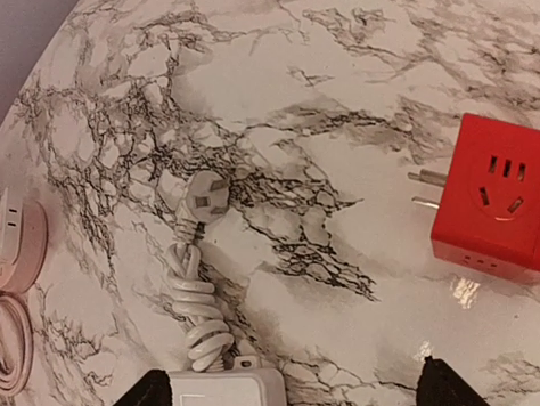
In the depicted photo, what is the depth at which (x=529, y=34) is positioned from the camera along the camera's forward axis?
20.4cm

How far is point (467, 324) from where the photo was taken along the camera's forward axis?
0.181 meters

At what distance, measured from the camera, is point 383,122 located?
0.764 feet

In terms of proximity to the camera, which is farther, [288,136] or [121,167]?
[121,167]

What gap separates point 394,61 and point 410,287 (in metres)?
0.147

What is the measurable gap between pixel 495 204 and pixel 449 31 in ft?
0.499

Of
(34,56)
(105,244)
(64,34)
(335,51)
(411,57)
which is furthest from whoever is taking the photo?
(34,56)

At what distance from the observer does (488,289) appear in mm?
181

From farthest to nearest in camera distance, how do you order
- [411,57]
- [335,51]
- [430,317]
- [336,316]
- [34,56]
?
[34,56], [335,51], [411,57], [336,316], [430,317]

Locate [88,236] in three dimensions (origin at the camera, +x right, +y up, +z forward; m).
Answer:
(-0.159, -0.030, 0.320)

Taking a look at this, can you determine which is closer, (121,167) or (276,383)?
(276,383)

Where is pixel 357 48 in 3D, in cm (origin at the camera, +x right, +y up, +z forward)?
(6.1, 10.8, 25.6)

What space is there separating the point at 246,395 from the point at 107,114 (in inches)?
11.37

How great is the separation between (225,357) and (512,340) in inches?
6.61

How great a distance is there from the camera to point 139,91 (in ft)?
1.128

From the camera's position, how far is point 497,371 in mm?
167

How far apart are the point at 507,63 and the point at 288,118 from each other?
0.498 feet

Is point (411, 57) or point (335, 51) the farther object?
point (335, 51)

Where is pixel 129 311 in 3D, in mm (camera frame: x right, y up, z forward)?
(-106, -82, 277)

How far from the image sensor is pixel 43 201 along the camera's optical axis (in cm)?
36.7

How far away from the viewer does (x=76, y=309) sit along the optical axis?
302 millimetres

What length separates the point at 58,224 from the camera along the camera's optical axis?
344 mm

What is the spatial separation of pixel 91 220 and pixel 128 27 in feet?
0.724
